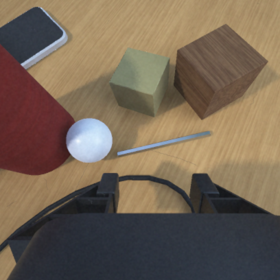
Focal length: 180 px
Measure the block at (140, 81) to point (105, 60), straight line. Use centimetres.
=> About 8 centimeters
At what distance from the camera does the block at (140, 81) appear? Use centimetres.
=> About 14 centimeters
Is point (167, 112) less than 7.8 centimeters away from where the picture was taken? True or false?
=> False
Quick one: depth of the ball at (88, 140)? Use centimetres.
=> About 13 centimeters
